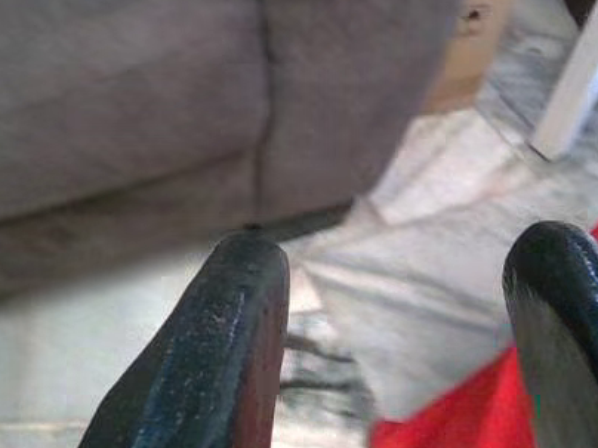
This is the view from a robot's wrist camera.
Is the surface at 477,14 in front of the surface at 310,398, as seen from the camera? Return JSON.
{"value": false}
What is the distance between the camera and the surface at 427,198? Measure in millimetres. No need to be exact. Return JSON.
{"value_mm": 904}
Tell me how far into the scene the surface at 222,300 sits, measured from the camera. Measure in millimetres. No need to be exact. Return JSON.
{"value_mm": 76}
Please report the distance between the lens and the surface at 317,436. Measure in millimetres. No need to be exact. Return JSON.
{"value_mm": 677}
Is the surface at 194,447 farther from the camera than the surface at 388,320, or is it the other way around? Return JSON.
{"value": "surface at 388,320"}
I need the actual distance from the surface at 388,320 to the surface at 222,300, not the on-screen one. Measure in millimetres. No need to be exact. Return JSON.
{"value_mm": 720}
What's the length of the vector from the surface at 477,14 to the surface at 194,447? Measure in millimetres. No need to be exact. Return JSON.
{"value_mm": 946}
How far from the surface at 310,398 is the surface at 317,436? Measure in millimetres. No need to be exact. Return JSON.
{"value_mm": 46}
